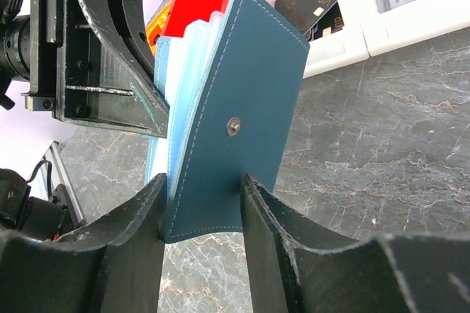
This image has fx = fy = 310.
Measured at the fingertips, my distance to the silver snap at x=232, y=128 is 33 mm.
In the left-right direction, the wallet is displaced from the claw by 10 mm right.
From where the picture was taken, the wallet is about 119 mm away.
